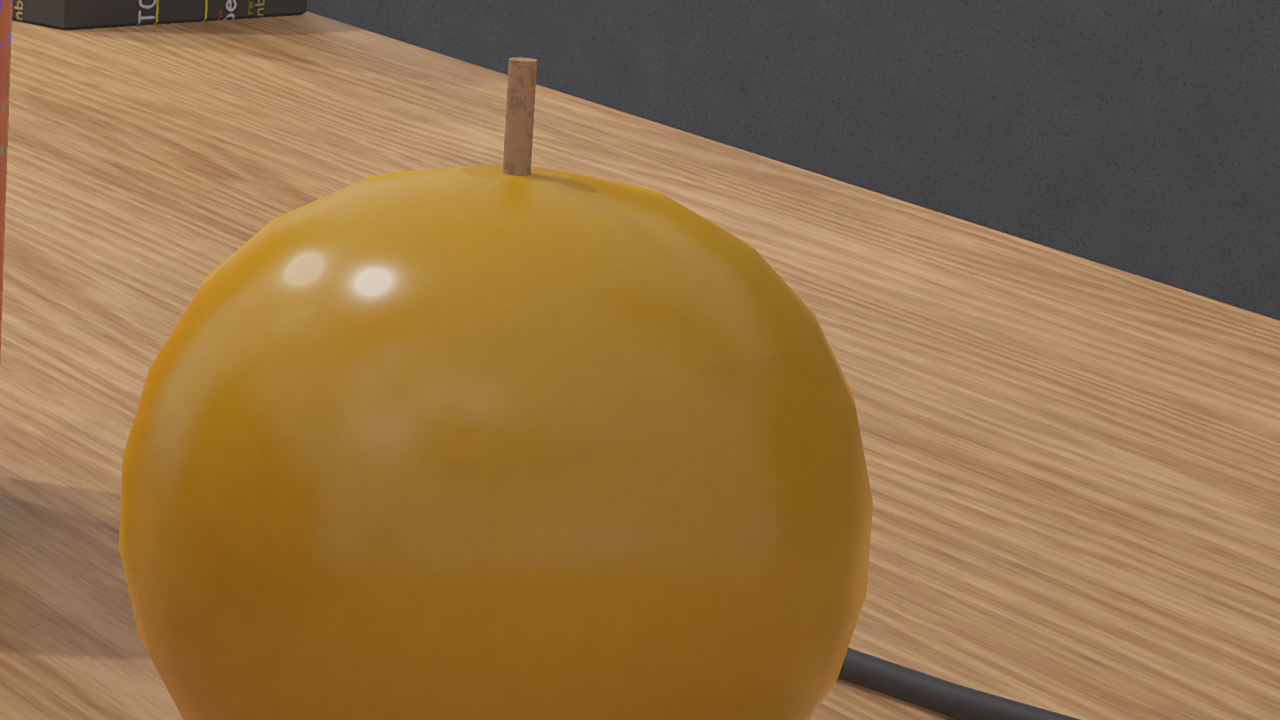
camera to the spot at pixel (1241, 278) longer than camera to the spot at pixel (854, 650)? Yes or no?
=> yes
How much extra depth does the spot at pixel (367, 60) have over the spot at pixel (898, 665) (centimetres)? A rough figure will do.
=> Along the viewing axis, the spot at pixel (367, 60) lies beyond the spot at pixel (898, 665) by 46 centimetres.
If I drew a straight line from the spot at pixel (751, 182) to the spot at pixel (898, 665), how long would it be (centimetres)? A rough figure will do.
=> In the real scene, the spot at pixel (751, 182) and the spot at pixel (898, 665) are separated by 34 centimetres, point to point.
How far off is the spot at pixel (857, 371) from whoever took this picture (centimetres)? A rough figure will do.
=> The distance from the camera to the spot at pixel (857, 371) is 65 centimetres.
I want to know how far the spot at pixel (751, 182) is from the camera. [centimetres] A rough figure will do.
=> The camera sees the spot at pixel (751, 182) at a depth of 81 centimetres.
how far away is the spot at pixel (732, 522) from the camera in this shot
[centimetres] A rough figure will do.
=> From the lens, the spot at pixel (732, 522) is about 38 centimetres away.
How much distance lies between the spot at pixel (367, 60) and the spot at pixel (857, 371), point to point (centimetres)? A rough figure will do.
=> distance from the spot at pixel (367, 60) to the spot at pixel (857, 371) is roughly 31 centimetres
